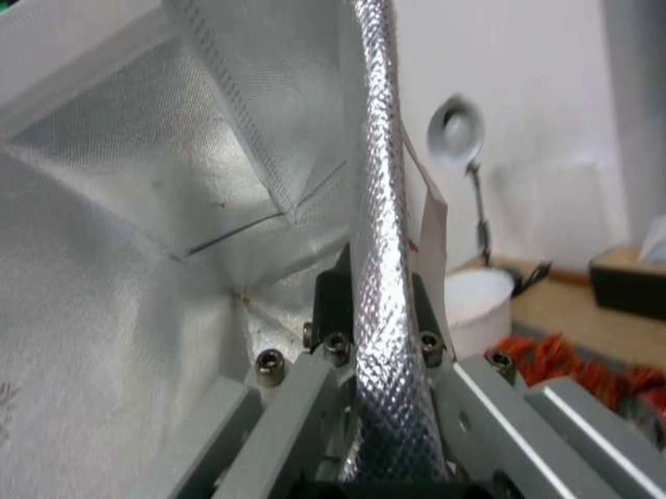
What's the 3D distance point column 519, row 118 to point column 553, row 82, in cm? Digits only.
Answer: 10.9
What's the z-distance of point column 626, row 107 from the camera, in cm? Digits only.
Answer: 68.4
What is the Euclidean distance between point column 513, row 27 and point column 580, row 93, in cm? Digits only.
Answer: 20.5
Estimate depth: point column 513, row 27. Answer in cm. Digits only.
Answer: 80.7
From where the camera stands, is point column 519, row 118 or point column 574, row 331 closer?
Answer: point column 574, row 331
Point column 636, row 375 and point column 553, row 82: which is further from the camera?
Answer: point column 553, row 82
